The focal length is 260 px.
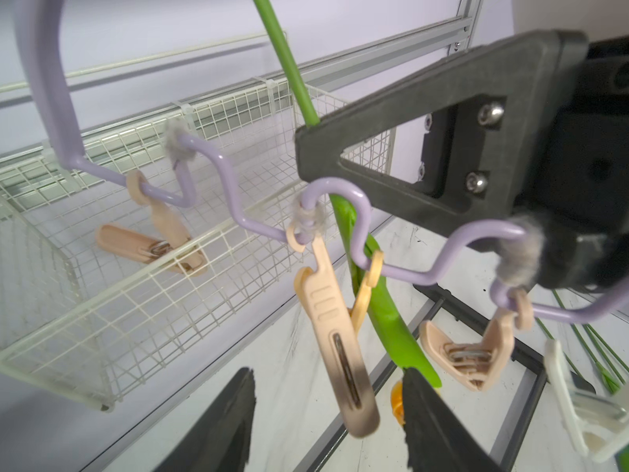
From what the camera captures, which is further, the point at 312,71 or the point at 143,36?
the point at 312,71

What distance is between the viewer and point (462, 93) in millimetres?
79

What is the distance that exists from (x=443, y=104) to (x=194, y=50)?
249mm

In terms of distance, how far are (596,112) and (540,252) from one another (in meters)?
0.042

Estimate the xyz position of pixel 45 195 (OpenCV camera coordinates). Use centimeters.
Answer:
(-20.3, -2.9, 21.3)

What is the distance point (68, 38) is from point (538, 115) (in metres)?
0.289

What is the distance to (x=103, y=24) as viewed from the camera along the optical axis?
0.205 metres

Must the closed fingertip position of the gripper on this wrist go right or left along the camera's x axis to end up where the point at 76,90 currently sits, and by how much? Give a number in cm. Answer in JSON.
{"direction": "left", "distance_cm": 18.9}

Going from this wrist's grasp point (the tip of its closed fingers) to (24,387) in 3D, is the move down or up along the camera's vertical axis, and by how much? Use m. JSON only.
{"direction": "down", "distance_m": 0.107}

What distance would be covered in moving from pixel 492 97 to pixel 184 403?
55.0 cm

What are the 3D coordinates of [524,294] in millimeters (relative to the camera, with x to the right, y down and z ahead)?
(72, 19, 86)

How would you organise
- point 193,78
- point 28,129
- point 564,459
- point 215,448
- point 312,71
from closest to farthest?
point 215,448 → point 28,129 → point 193,78 → point 312,71 → point 564,459

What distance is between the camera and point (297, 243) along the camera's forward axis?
103 mm

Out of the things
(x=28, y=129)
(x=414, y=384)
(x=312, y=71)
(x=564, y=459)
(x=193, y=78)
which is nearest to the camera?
(x=414, y=384)

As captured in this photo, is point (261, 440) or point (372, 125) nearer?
point (372, 125)

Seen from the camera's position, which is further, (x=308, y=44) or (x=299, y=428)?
(x=299, y=428)

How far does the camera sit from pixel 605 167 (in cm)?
6.9

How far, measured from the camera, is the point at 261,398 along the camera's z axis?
44.9 centimetres

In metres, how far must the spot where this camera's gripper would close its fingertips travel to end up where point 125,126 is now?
0.252

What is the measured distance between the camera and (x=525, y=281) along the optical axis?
8.4cm

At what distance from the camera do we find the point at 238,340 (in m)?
0.524

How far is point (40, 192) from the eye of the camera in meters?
0.210

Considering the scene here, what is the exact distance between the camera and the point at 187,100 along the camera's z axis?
26.2 cm

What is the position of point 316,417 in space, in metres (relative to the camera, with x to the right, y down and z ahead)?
(0.005, 0.269, 0.424)

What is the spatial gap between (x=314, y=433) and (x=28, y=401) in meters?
0.354

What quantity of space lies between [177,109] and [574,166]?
281mm

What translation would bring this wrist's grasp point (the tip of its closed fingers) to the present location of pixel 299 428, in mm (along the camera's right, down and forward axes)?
(-28, 231, 321)
